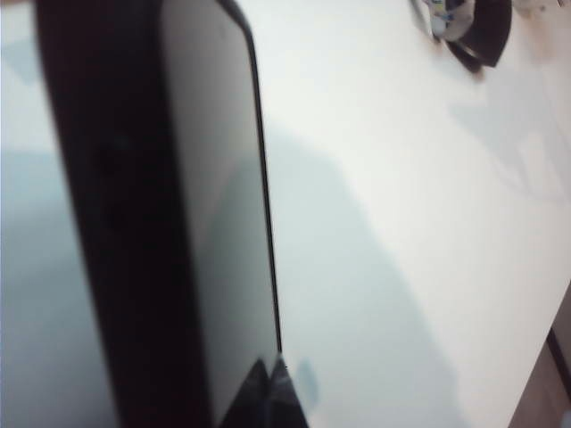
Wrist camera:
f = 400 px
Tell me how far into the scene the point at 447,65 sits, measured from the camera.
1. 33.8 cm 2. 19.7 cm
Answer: 1.
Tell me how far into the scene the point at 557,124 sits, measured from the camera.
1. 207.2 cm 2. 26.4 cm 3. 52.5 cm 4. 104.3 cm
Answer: 3.
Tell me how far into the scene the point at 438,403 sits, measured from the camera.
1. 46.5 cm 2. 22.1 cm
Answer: 2.
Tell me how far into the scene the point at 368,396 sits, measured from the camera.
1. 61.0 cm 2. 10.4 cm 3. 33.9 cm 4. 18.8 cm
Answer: 4.
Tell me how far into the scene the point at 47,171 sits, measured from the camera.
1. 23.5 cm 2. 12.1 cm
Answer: 2.
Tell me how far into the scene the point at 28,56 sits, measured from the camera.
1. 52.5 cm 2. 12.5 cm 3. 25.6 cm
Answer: 2.
